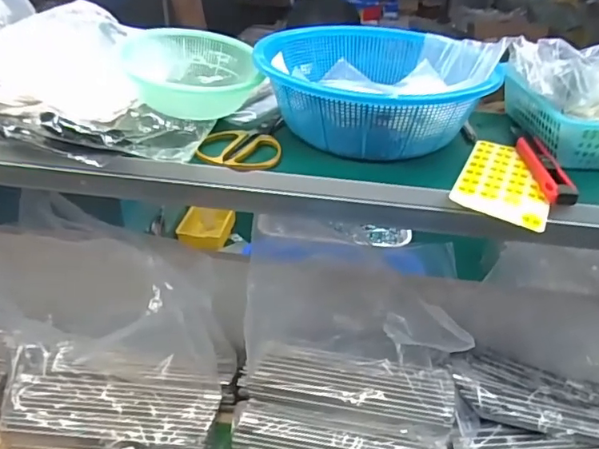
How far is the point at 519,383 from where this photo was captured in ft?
2.478

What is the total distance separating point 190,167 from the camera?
54.2 cm

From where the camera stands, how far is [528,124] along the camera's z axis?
0.645 metres

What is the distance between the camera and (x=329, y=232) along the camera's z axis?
0.657 m

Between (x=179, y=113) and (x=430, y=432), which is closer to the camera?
(x=179, y=113)

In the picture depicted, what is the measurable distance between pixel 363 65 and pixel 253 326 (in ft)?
1.258

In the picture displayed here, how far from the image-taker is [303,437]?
0.730 meters

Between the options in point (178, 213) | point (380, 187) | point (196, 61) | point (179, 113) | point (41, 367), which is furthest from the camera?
point (178, 213)

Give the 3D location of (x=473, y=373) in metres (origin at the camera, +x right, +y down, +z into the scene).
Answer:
(0.248, 0.212, 0.743)

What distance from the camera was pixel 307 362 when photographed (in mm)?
757

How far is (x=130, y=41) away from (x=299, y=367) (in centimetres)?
48.3

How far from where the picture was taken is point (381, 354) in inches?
29.33

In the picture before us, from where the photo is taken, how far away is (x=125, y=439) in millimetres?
725

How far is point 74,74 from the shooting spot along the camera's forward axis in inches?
27.74

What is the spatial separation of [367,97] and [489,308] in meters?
0.384

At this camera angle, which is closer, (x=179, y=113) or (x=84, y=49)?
(x=179, y=113)

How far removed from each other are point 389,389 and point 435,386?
64mm

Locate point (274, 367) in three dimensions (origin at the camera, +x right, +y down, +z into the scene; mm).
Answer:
(-35, 202, 751)

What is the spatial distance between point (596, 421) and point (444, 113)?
0.489 meters

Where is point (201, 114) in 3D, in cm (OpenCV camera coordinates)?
(-11.0, -12.5, 60.8)

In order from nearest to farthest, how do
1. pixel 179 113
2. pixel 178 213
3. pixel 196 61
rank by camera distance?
pixel 179 113, pixel 196 61, pixel 178 213

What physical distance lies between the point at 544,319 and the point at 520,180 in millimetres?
244

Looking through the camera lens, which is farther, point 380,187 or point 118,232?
point 118,232
